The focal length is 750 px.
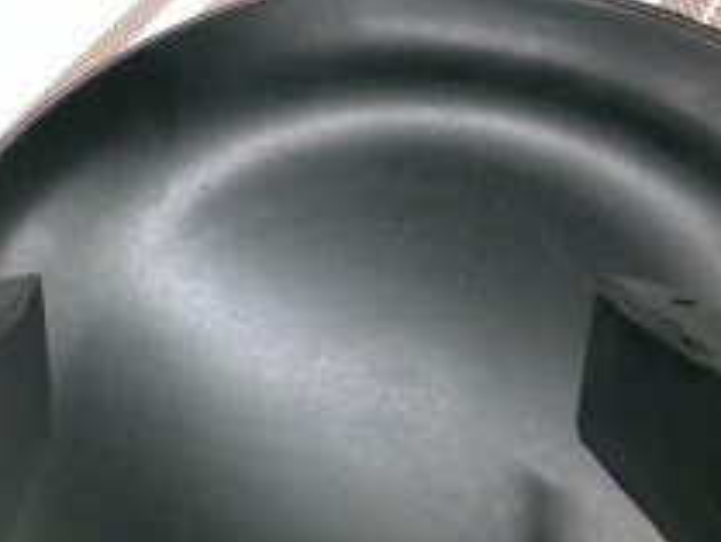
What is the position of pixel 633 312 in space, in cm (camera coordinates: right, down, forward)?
(3.1, 0.5, 9.3)

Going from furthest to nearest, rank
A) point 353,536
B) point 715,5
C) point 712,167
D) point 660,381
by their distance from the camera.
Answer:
point 715,5 → point 712,167 → point 353,536 → point 660,381

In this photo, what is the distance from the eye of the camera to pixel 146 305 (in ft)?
0.539

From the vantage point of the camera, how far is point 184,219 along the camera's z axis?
0.175 meters

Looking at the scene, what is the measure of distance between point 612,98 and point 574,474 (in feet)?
0.266

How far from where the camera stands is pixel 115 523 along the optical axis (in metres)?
0.141

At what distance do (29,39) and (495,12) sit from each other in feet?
0.470

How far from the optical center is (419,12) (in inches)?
7.12

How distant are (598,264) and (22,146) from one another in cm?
13.0

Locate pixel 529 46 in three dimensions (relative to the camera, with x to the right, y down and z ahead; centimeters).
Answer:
(3.7, -5.1, 17.6)

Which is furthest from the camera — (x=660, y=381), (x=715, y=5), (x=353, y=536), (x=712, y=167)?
(x=715, y=5)

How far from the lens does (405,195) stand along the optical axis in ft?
0.566

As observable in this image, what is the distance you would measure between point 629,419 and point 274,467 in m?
0.073

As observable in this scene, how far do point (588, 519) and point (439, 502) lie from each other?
0.025m

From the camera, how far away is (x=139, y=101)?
0.178 meters

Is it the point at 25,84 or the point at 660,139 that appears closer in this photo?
the point at 660,139

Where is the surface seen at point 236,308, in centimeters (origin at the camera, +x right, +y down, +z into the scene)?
(-2.8, 0.8, 16.3)

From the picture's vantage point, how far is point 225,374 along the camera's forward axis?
15.6 centimetres

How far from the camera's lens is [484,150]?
0.575ft

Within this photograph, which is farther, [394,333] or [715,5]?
[715,5]

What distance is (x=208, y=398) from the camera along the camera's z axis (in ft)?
0.501

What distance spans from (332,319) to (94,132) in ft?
0.243

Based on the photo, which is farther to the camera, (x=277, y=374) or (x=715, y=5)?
(x=715, y=5)
